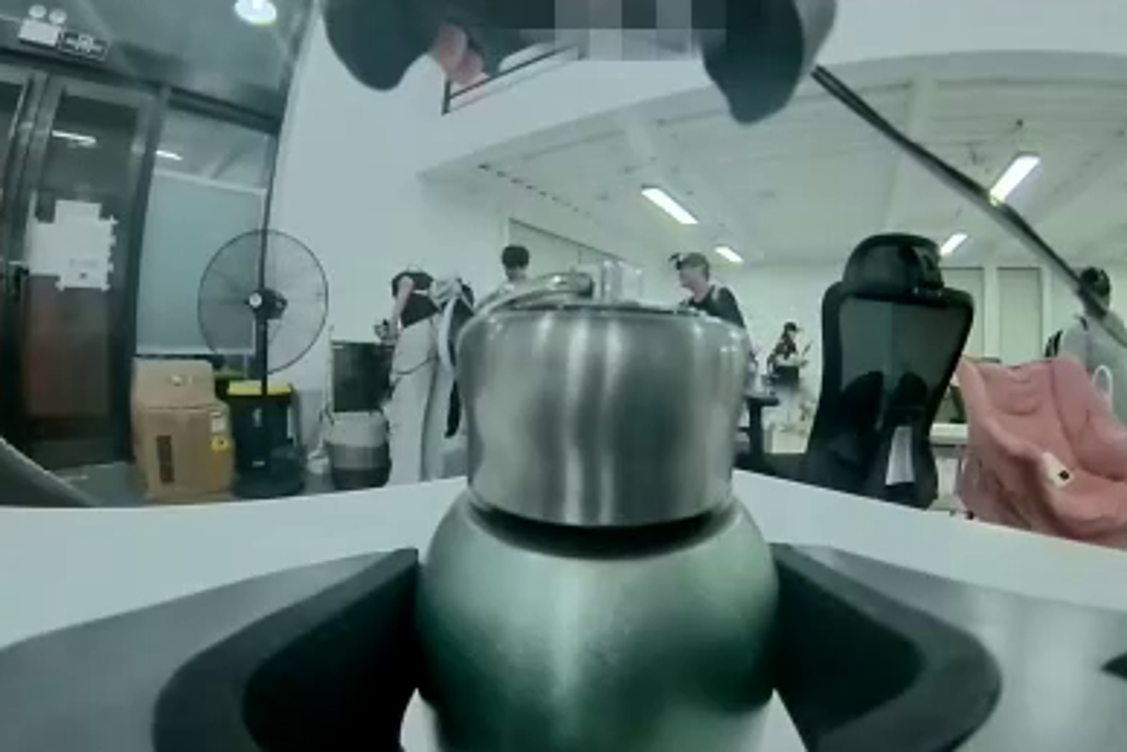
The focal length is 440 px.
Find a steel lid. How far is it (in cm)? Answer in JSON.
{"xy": [588, 407], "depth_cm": 6.9}
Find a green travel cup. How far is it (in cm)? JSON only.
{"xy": [593, 596], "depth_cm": 6.6}
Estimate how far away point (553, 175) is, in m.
4.056
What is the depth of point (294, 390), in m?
2.550
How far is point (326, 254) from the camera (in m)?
2.846
